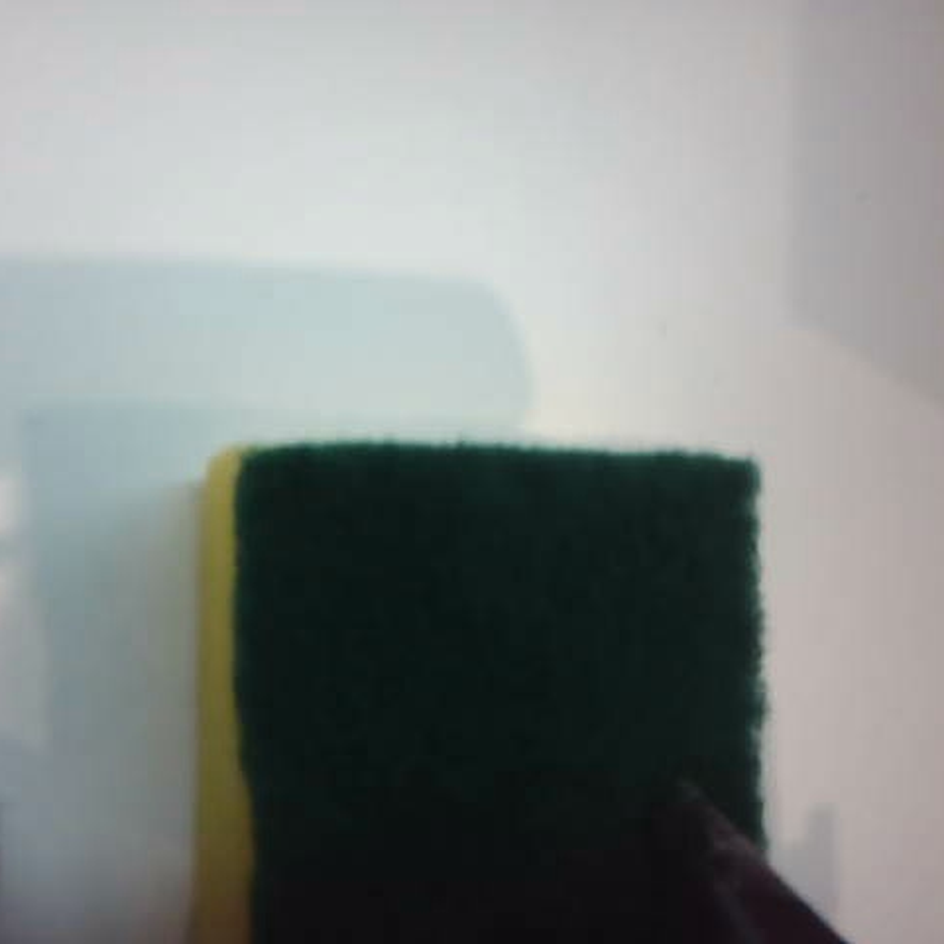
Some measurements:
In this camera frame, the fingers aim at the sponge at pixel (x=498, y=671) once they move up.
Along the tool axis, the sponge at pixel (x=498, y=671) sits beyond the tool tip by 0.009 meters.
